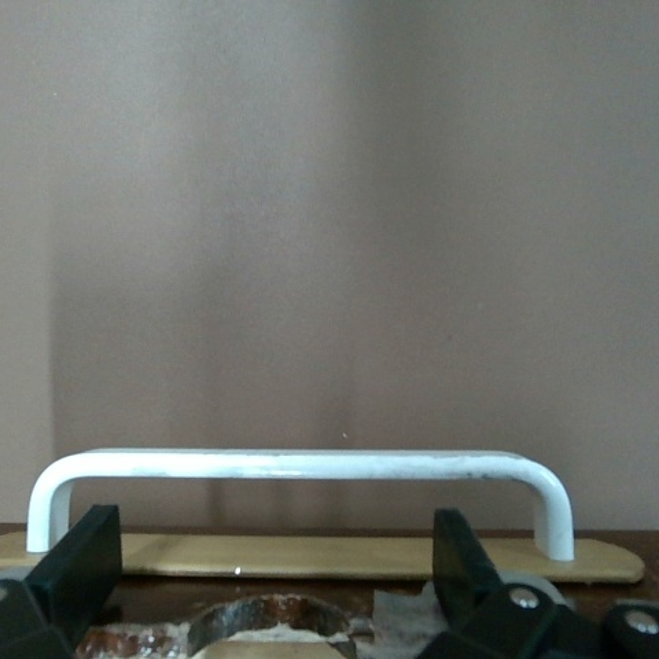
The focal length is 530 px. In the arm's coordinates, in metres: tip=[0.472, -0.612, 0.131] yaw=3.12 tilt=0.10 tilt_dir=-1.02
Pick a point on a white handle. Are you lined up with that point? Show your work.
White handle: at (299, 468)
Where the gripper would land: (277, 536)
Offset right in the picture ≈ 0.009 m
Offset up in the picture ≈ 0.023 m
Picture right, in the arm's axes = (cos(yaw), sin(yaw)) = (cos(3.12), sin(3.12)) = (-1.000, 0.022)
Picture up, in the arm's axes = (-sin(yaw), cos(yaw)) = (-0.022, -1.000)
Move = offset right · picture right + offset up · picture up = 0.009 · (-1.000, 0.022) + 0.023 · (-0.022, -1.000) = (-0.010, -0.023) m
Goal = tip + move = (0.472, -0.612) + (-0.010, -0.023) = (0.462, -0.635) m
Distance to move = √((-0.010)² + (-0.023)²) = 0.025 m
Lined up (within 0.02 m)? 0.025 ≥ 0.02, so no
